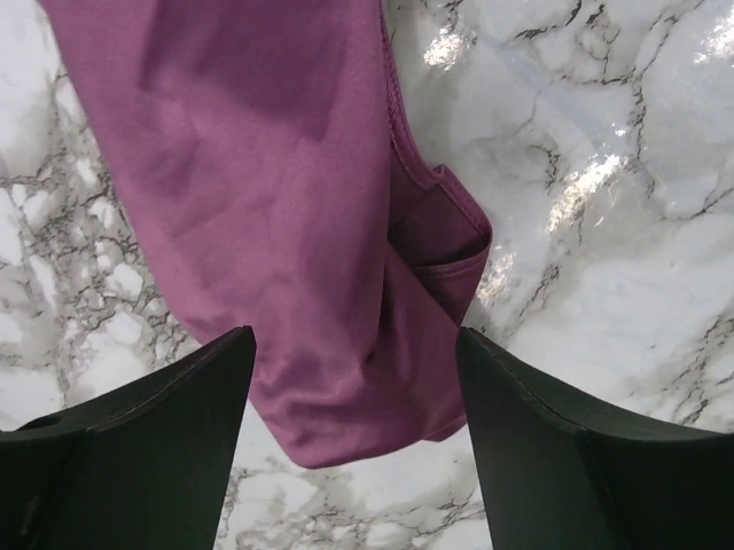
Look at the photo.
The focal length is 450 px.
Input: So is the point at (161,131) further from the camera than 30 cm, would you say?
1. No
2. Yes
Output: 1
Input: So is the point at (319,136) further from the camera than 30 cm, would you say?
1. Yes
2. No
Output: 2
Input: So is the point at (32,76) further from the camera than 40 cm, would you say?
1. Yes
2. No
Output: 2
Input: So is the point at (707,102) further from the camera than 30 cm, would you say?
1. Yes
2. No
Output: 2
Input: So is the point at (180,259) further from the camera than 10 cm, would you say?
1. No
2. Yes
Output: 2
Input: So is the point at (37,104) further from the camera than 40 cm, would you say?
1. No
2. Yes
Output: 1
